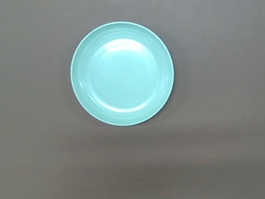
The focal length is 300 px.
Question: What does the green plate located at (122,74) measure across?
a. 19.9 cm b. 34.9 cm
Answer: a.

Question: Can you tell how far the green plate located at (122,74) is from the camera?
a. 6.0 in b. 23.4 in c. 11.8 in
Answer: b.

